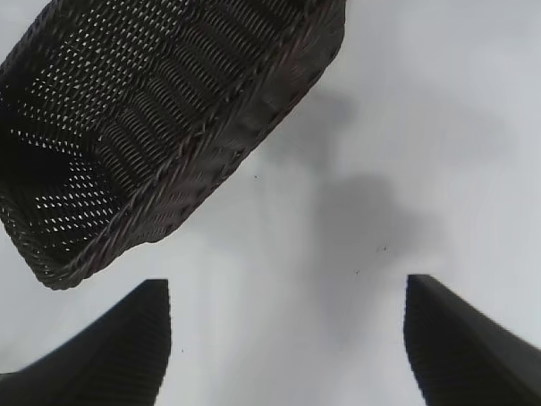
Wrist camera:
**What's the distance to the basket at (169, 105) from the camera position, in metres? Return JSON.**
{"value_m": 0.366}

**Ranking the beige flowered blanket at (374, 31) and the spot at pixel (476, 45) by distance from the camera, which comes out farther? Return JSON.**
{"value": null}

